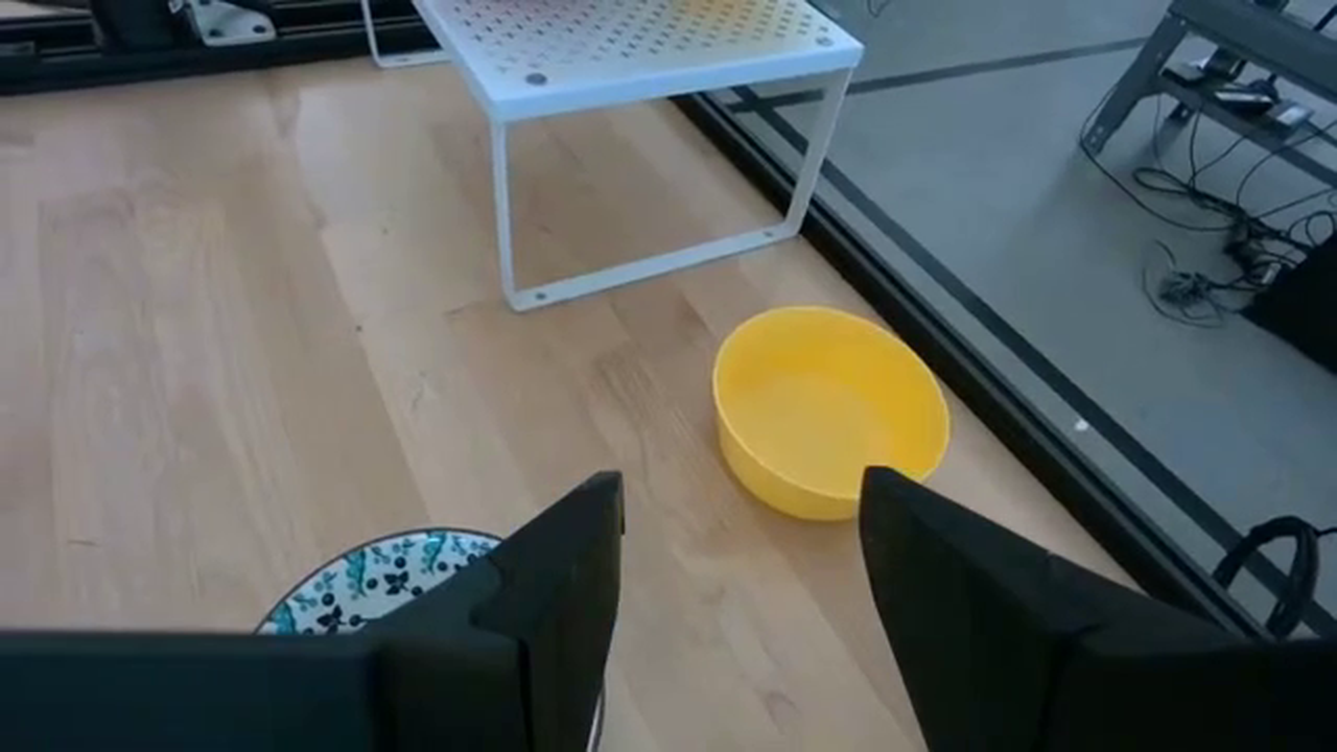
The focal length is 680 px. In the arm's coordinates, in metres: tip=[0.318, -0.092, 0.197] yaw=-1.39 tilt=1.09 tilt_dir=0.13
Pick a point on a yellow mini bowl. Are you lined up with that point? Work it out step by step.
Yellow mini bowl: pixel (828, 395)
Going straight down, the gripper lands: below the picture
Offset right in the picture ≈ 0.098 m
Offset up in the picture ≈ 0.195 m
Picture right, in the arm's axes = (cos(yaw), sin(yaw)) = (cos(-1.39), sin(-1.39)) = (0.180, -0.984)
Picture up, in the arm's axes = (-sin(yaw), cos(yaw)) = (0.984, 0.180)
Move = offset right × picture right + offset up × picture up = 0.098 × (0.180, -0.984) + 0.195 × (0.984, 0.180) = (0.210, -0.061) m
Target = tip + move = (0.318, -0.092) + (0.210, -0.061) = (0.528, -0.153) m
Distance to move = √(0.210² + (-0.061)²) = 0.219 m
Lined up (within 0.02 m)? 0.219 ≥ 0.02, so no
